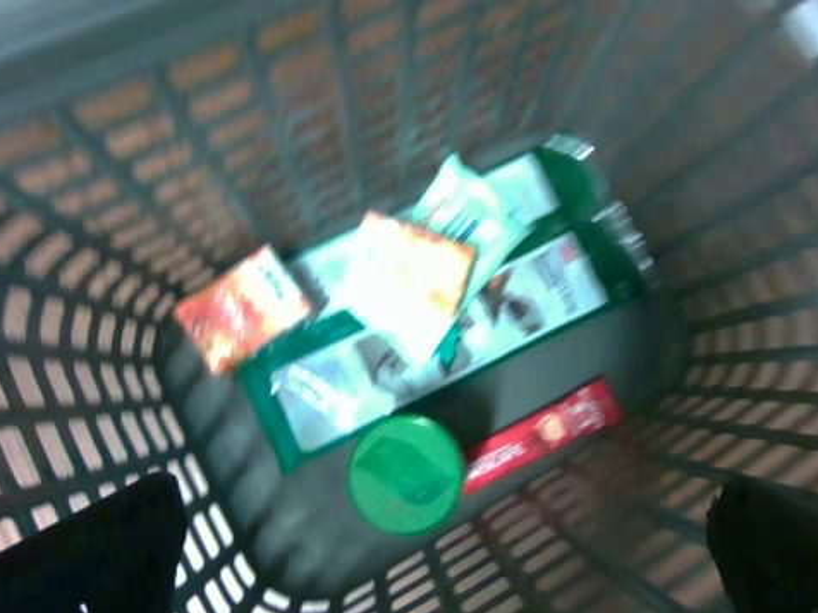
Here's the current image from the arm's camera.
What's the camera's distance to the green Zappy wipes packet (centimetres)?
39.9cm
Determine if the green Zappy wipes packet is positioned left of the end effector. Answer yes or no.
no
